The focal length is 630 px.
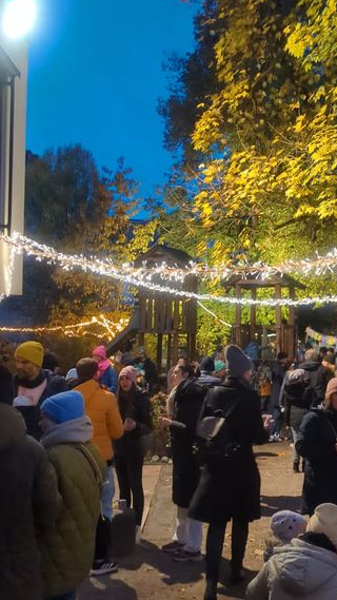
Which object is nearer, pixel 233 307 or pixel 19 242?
pixel 19 242

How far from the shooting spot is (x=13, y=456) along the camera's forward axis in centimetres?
261

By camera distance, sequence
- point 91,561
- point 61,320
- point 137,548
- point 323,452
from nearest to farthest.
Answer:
1. point 91,561
2. point 323,452
3. point 137,548
4. point 61,320

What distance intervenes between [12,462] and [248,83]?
11290 mm

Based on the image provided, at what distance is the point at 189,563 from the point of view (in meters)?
5.66

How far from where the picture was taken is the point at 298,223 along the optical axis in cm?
1555

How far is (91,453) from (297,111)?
11.7m

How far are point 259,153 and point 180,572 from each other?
9783 mm

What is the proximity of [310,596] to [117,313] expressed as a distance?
21.7m

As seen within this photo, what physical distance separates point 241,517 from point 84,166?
30838mm

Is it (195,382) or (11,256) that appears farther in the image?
(11,256)

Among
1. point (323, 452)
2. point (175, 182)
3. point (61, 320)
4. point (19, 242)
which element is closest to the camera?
point (323, 452)

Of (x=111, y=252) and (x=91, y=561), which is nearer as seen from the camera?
(x=91, y=561)

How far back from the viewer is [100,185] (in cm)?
2967

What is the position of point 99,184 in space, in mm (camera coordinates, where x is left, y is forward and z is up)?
(3334, 30856, 5609)

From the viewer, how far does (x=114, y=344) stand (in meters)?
17.5

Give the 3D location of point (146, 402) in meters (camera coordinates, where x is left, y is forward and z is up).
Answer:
(0.22, 6.35, -1.04)

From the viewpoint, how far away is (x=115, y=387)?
7.76 m

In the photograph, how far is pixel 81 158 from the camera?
113 feet

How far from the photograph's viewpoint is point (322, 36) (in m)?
10.3

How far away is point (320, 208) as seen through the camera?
10.9m

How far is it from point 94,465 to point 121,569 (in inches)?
104

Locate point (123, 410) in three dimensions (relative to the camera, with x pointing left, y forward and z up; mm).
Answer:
(455, 6391, -1131)
